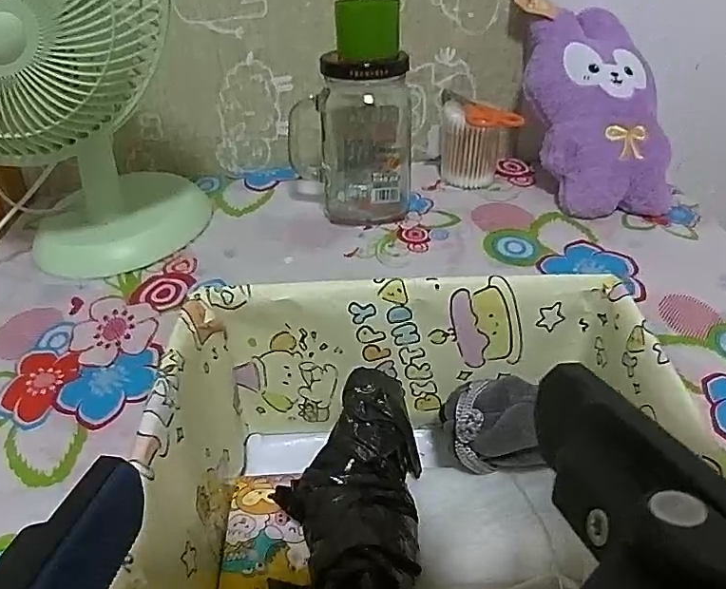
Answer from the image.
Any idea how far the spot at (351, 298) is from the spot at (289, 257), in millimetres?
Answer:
~220mm
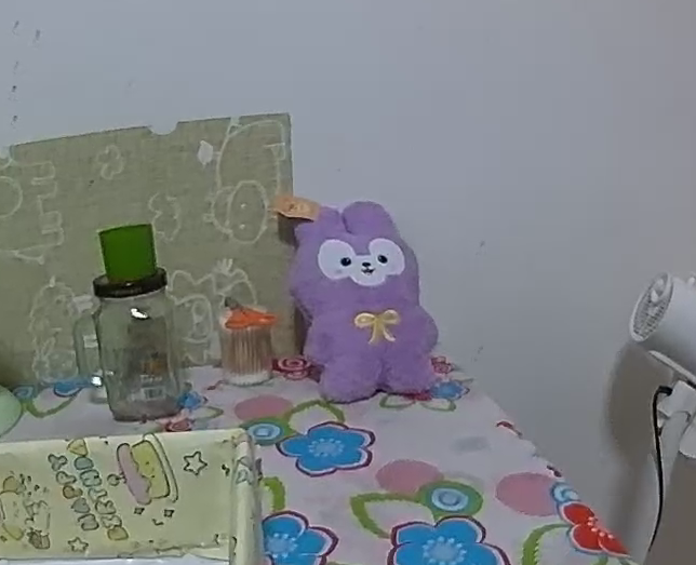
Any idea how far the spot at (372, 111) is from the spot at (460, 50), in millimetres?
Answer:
~136mm
